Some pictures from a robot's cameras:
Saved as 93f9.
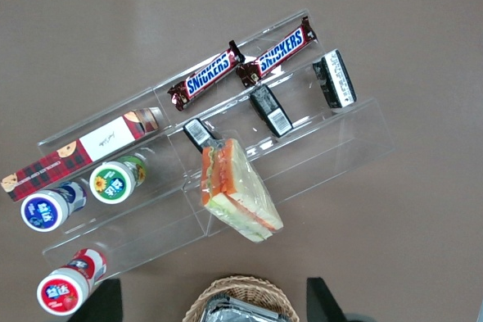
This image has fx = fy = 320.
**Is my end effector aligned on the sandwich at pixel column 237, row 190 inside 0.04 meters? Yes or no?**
yes

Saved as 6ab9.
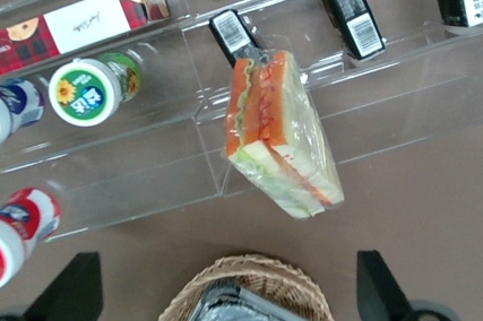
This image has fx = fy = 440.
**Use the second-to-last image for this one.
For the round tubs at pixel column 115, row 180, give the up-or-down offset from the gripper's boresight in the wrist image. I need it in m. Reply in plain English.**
Offset is 0.009 meters up.

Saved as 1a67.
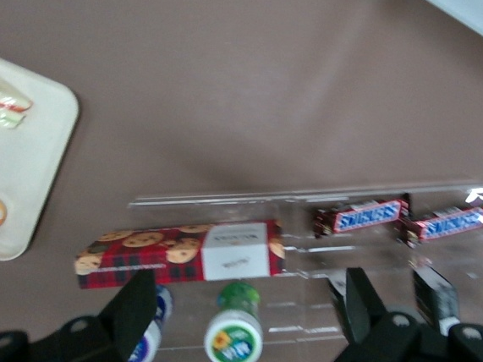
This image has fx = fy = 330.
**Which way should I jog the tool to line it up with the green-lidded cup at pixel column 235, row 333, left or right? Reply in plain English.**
Left, judging by the image.

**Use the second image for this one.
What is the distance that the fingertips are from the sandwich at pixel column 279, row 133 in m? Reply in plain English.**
The fingertips are 0.120 meters from the sandwich at pixel column 279, row 133.

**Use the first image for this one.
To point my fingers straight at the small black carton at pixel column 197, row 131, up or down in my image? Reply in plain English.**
Move up in the image.

